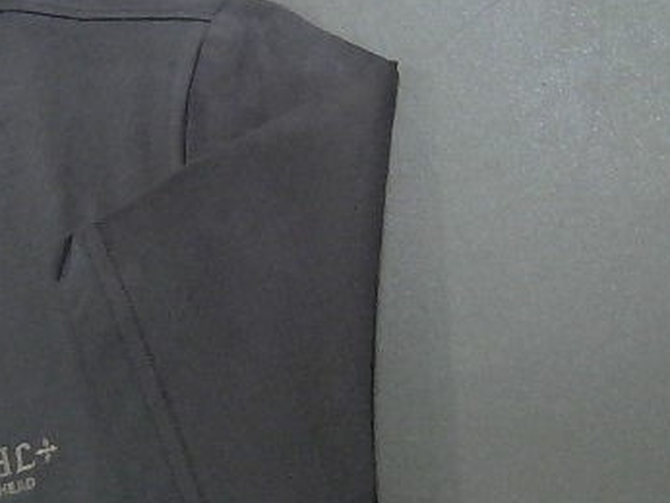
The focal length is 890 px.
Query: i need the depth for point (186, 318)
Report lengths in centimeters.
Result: Approximately 29.8 cm
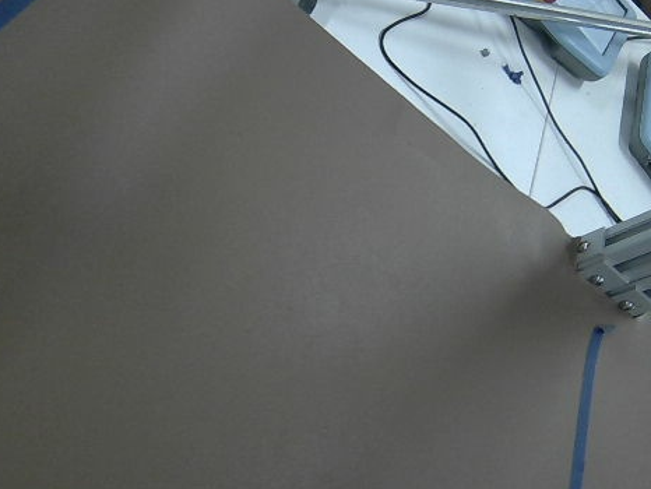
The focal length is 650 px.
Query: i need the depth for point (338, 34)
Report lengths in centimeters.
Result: Approximately 58.8 cm
